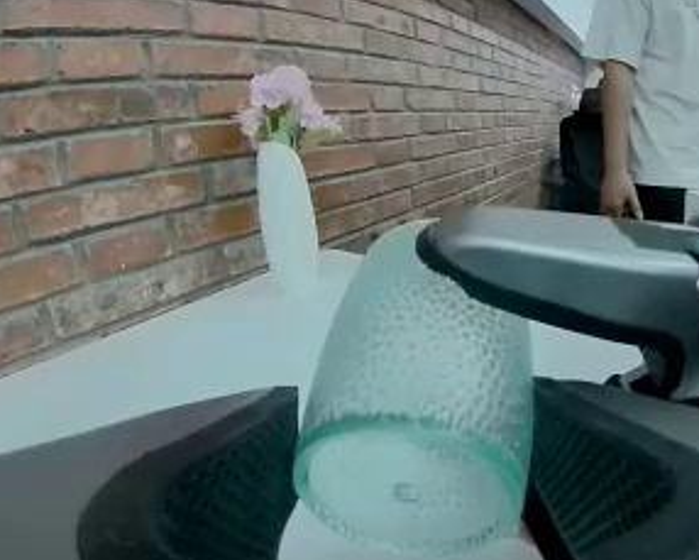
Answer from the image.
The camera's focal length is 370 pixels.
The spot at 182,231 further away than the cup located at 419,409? Yes
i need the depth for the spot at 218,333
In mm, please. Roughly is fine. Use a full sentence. The spot at 218,333 lies at roughly 436mm from the camera.
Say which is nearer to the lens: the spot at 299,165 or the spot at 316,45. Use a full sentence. Measured from the camera, the closer of the spot at 299,165 and the spot at 316,45 is the spot at 299,165.
